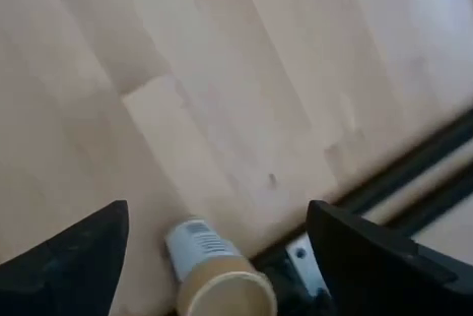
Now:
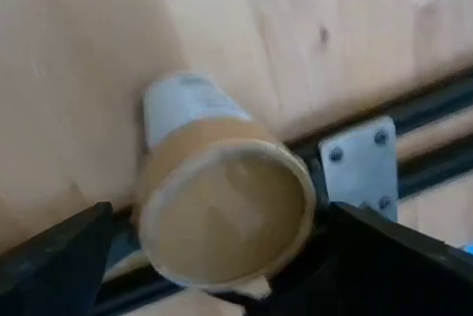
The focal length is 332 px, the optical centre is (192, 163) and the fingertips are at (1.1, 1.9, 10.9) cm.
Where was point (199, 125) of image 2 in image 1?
[207, 265]
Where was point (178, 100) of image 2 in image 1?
[190, 245]
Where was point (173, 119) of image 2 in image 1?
[190, 259]
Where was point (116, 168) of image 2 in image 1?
[152, 288]
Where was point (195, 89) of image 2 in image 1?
[199, 237]
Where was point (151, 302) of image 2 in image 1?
out of view
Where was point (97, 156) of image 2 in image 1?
[139, 283]
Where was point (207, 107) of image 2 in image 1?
[209, 250]
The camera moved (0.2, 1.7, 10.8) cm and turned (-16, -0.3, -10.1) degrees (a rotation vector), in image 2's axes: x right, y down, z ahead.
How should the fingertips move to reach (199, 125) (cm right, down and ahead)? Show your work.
Same point in image 1: (207, 265)
Lens distortion: small
Without the rotation = (207, 265) rotated by (16, 0.3, 10.1) degrees = (199, 171)
Disparity in y = 171 - 125 = 46 px
Pixels from centre = 171 - 163 = 8 px
Depth = (focal length · move down - pixels from centre · move ahead) / disparity = (332 · 1.7 - 8 · 10.8) / 46 = (564.4 - 86.4) / 46 = 478 / 46 = 10.4 cm
Right of the camera = (x - centre x) · depth / focal length = (199 - 192) · 10.4 / 332 = 0.2 cm
Down from the camera = (y - centre y) · depth / focal length = (125 - 163) · 10.4 / 332 = -1.2 cm
From the fingertips = (right, down, depth) - fingertips = (0.2, -1.2, 10.4) - (1.1, 1.9, 10.9) = (-0.9, -3.1, -0.5) cm
Would closing now pinch that exact spot? no
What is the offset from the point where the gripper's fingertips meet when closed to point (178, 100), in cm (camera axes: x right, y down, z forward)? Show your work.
Same point in image 1: (190, 245)
Lens distortion: small
Without the rotation = (190, 245) rotated by (16, 0.3, 10.1) degrees = (186, 150)
Disparity in y = 150 - 100 = 50 px
Pixels from centre = 150 - 163 = -13 px
Depth = (focal length · move down - pixels from centre · move ahead) / disparity = (332 · 1.7 - (-13) · 10.8) / 50 = (564.4 - (-140.4)) / 50 = 704.8 / 50 = 14.1 cm
Right of the camera = (x - centre x) · depth / focal length = (178 - 192) · 14.1 / 332 = -0.6 cm
Down from the camera = (y - centre y) · depth / focal length = (100 - 163) · 14.1 / 332 = -2.7 cm
From the fingertips = (right, down, depth) - fingertips = (-0.6, -2.7, 14.1) - (1.1, 1.9, 10.9) = (-1.7, -4.6, 3.2) cm
Would closing now pinch that exact spot? no
